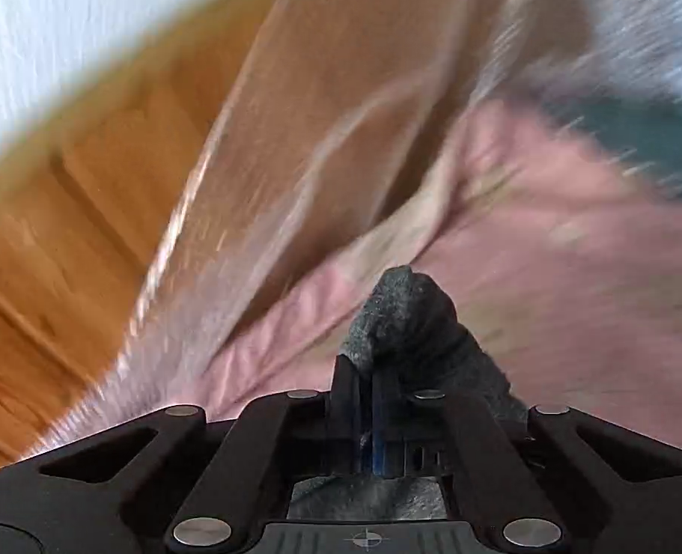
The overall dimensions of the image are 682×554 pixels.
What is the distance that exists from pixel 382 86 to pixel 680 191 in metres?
0.210

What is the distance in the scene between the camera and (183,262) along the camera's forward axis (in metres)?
0.355

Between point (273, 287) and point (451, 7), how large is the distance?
0.235 meters

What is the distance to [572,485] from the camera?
6.9 cm

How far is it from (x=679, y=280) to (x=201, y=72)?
0.302 metres

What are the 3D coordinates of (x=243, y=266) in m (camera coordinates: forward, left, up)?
(0.374, 0.066, 0.007)

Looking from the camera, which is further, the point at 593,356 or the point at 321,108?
the point at 321,108

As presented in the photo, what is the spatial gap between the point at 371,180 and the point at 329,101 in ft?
0.219

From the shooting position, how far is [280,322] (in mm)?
359

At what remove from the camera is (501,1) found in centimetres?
37.1

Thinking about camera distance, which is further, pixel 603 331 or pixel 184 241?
pixel 184 241

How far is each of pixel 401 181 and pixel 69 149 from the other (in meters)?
0.226

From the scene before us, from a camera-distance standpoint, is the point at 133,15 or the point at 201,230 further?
the point at 201,230

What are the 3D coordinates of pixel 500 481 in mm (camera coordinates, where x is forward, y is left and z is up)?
(68, -20, -27)

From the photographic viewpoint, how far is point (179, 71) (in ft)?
1.022

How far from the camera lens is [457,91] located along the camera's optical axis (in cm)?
38.5

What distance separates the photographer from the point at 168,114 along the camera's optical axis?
0.321m

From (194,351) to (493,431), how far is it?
1.002ft

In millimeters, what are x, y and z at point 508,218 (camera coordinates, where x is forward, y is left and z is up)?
(346, -107, 37)

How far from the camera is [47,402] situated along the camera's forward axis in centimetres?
35.7

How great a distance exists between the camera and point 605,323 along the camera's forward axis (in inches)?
10.79
